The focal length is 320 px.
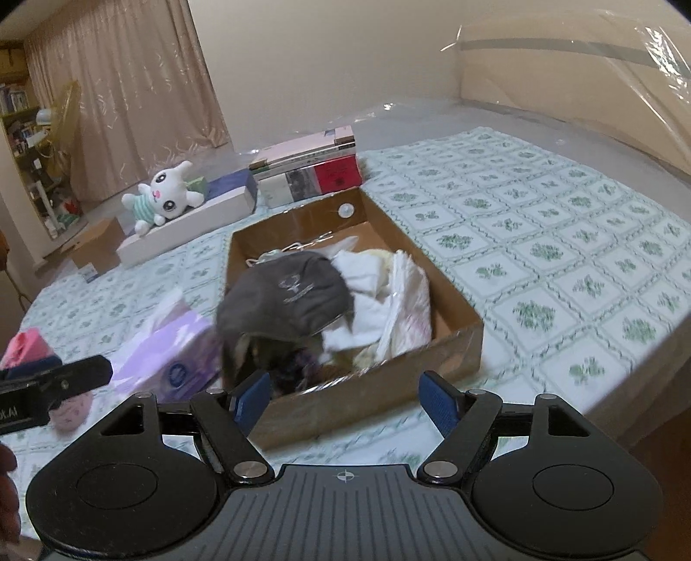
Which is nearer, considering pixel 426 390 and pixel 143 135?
pixel 426 390

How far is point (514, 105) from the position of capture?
1.123 m

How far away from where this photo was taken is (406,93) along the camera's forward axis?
1.423m

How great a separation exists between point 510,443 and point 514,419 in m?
0.151

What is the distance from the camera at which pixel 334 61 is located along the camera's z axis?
1262mm

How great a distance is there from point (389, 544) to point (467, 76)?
5.961 ft

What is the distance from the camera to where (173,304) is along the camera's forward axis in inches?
12.65

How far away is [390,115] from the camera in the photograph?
1.303 m

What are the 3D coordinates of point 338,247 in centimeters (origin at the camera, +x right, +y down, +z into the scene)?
(-0.9, -3.9, 38.1)

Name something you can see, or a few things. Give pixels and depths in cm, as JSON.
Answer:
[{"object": "grey cap", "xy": [287, 296], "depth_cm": 29.4}, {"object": "plush toy", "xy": [162, 200], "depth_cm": 62.1}]

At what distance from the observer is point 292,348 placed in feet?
0.893

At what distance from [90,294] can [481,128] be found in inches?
47.75

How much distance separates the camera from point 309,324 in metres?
0.282

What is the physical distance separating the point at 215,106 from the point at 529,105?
5.868 feet

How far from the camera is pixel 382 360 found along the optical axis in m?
0.243

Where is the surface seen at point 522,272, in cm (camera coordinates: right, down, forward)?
(21.6, -1.2, 35.6)

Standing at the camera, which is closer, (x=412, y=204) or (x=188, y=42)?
(x=412, y=204)

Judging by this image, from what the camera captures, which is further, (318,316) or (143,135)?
(143,135)
